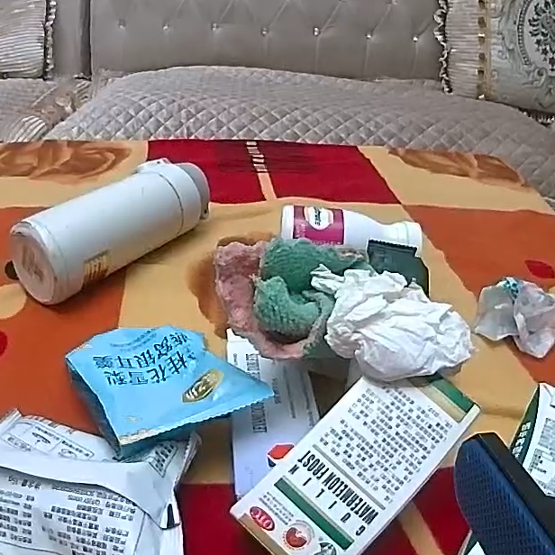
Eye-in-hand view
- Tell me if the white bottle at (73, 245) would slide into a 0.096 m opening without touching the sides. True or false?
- true
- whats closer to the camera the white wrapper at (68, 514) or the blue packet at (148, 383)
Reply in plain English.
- Measured from the camera, the closer of the white wrapper at (68, 514) and the blue packet at (148, 383) is the white wrapper.
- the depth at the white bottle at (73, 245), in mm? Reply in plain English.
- From the lens, the white bottle at (73, 245) is about 364 mm away.
